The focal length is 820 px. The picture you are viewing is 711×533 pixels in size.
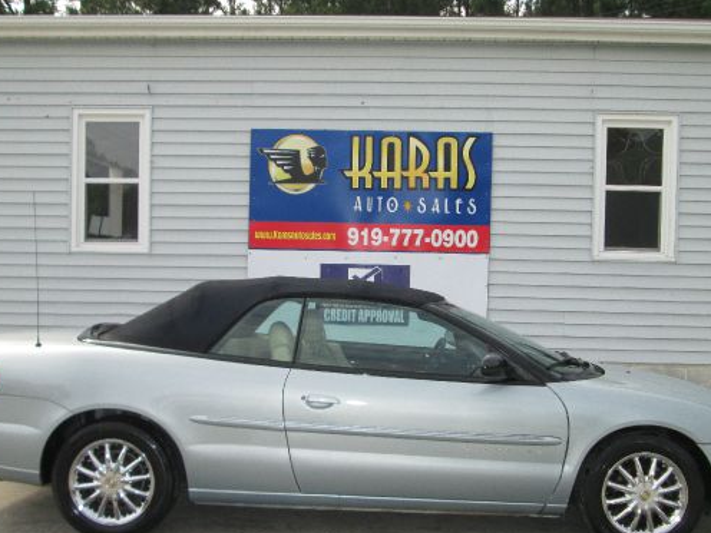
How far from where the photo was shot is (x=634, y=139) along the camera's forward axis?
8.31 meters

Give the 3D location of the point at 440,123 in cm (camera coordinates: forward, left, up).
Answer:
(825, -85, 142)

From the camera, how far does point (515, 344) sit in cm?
464

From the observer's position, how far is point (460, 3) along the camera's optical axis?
825 inches

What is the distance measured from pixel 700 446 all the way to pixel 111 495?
314 centimetres

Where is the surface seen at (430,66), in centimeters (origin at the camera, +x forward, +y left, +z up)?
(824, -75, 199)

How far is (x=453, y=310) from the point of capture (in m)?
4.77

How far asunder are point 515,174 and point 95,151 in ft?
14.0

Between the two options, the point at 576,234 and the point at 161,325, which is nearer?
the point at 161,325

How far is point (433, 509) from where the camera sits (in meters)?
4.33

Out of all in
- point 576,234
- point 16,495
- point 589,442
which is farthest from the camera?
point 576,234

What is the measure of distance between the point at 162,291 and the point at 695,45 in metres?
5.80

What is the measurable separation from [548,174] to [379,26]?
87.1 inches

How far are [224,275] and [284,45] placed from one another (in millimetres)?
2390

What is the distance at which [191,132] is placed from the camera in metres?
8.30

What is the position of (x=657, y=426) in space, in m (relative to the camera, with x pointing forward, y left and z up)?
(4.33, -1.59, -0.85)

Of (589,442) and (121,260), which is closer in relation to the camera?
(589,442)

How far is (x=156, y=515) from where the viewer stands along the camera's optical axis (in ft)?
14.2

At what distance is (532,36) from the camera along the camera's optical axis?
318 inches

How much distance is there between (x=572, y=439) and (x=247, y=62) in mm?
5446

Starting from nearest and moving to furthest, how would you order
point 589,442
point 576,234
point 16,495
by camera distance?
point 589,442 → point 16,495 → point 576,234

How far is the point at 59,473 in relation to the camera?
434 centimetres

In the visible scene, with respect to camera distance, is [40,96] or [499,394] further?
[40,96]
